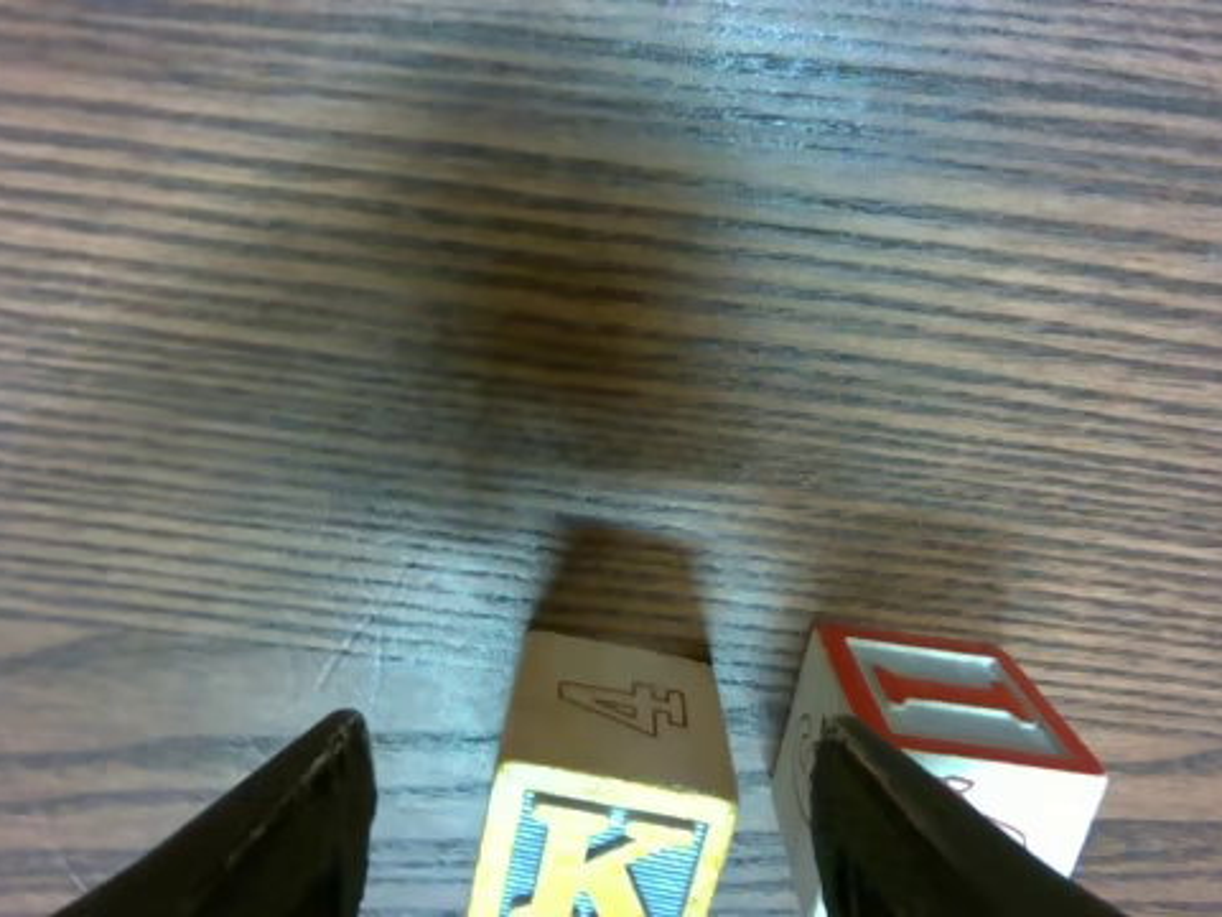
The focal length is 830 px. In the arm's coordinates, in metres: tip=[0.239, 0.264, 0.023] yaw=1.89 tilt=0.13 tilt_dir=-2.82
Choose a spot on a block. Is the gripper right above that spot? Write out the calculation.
Block: pixel (609, 826)
Going straight down, the gripper lands at: (587, 715)
Gap right in the picture ≈ 0.003 m
Gap up in the picture ≈ -0.010 m
Picture right, in the arm's axes = (cos(yaw), sin(yaw)) = (cos(1.89), sin(1.89)) = (-0.314, 0.949)
Picture up, in the arm's axes = (-sin(yaw), cos(yaw)) = (-0.949, -0.314)
Move = gap right · picture right + gap up · picture up = 0.003 · (-0.314, 0.949) + (-0.010) · (-0.949, -0.314) = (0.009, 0.006) m
Goal = tip + move = (0.239, 0.264) + (0.009, 0.006) = (0.248, 0.270) m
Length of the move = √(0.009² + 0.006²) = 0.011 m
Lined up (within 0.02 m)? 0.011 < 0.02, so yes
